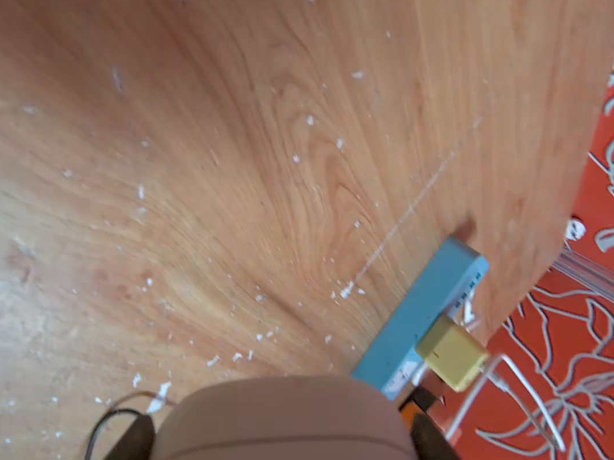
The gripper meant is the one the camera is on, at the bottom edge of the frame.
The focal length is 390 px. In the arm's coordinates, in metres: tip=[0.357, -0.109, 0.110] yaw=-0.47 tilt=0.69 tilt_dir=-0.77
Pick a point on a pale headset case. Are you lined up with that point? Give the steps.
Pale headset case: pixel (284, 456)
Going straight down, the gripper lands at: (280, 434)
Offset right in the picture ≈ -0.009 m
Offset up in the picture ≈ 0.025 m (measured in the arm's xy plane; from this camera angle, the point appears below the landing spot)
Picture right, in the arm's axes = (cos(yaw), sin(yaw)) = (cos(-0.47), sin(-0.47)) = (0.892, -0.453)
Picture up, in the arm's axes = (-sin(yaw), cos(yaw)) = (0.453, 0.892)
Move = offset right · picture right + offset up · picture up = -0.009 · (0.892, -0.453) + 0.025 · (0.453, 0.892) = (0.003, 0.026) m
Goal = tip + move = (0.357, -0.109) + (0.003, 0.026) = (0.360, -0.083) m
Length of the move = √(0.003² + 0.026²) = 0.026 m
Lined up (within 0.02 m)? 0.026 ≥ 0.02, so no
